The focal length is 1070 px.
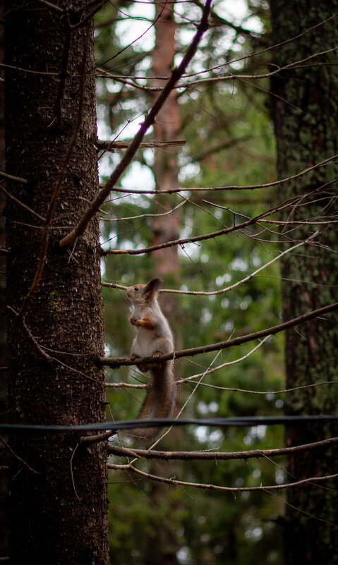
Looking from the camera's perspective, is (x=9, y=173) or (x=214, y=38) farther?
(x=214, y=38)

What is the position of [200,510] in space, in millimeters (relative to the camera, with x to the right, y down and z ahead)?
(785, 5761, 26922)

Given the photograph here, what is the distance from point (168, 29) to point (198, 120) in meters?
6.42

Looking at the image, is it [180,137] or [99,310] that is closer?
[99,310]

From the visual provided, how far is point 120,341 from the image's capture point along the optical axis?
20.0 metres

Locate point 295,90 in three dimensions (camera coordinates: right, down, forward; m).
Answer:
(1.28, -1.94, 10.77)

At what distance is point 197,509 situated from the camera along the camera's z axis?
25.4 metres

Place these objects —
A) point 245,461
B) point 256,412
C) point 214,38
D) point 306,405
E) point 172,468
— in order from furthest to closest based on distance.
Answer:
point 256,412, point 172,468, point 214,38, point 306,405, point 245,461

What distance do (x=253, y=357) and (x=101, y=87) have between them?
848 centimetres

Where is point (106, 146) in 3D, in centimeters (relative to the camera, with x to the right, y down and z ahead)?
(-36, -80, 626)

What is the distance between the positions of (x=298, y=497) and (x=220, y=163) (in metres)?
21.6

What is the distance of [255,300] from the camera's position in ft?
104

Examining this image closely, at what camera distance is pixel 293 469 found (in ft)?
30.8

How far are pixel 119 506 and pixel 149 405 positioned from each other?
10801 mm

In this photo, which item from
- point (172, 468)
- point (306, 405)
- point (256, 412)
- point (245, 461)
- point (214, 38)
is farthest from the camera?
point (256, 412)

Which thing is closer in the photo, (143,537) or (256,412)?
(143,537)

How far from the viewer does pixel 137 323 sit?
8172 mm

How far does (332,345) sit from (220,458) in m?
4.14

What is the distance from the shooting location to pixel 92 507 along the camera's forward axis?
17.5 feet

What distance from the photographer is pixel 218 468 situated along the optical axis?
30484mm

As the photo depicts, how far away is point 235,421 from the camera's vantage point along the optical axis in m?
3.95

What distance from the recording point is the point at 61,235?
5777mm

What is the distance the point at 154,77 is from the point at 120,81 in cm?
23
